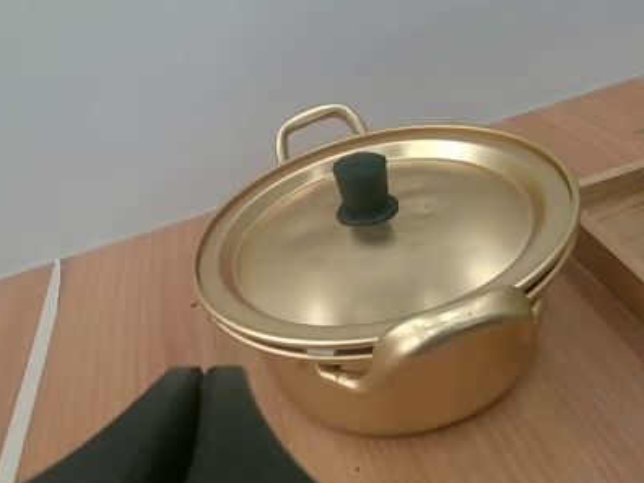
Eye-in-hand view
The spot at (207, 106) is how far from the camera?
Roughly 45.8 cm
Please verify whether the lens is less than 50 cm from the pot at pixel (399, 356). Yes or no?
Yes
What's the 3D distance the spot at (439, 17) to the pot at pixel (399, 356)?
Roughly 33.3 cm
